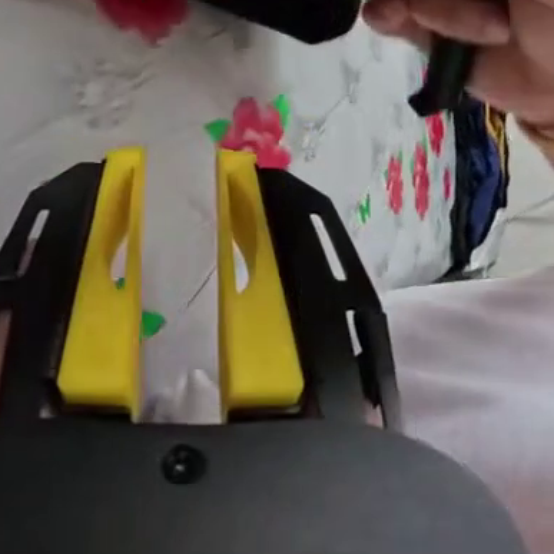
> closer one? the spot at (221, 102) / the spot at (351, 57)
spot at (221, 102)
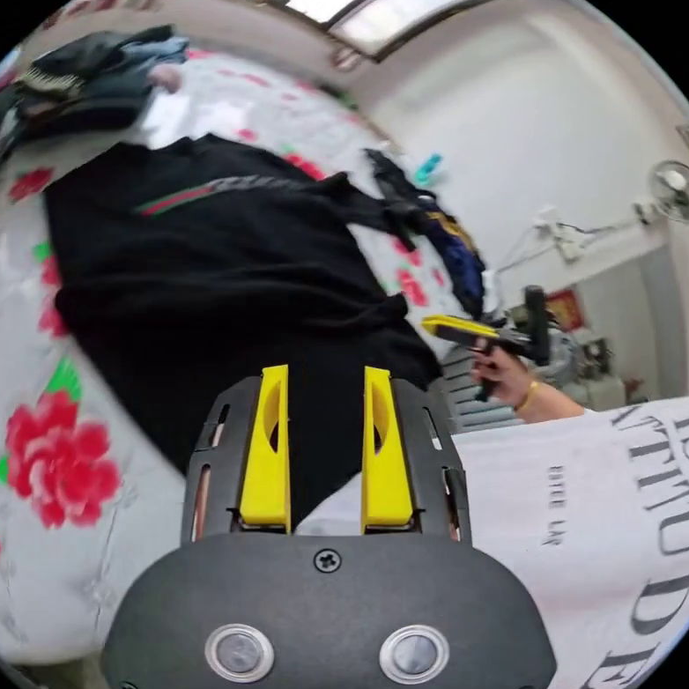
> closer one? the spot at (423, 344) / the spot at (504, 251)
spot at (423, 344)
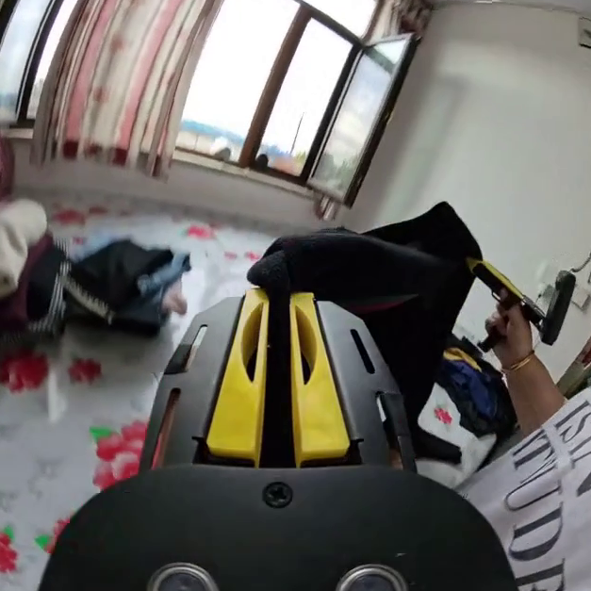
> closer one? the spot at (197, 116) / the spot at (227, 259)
spot at (227, 259)
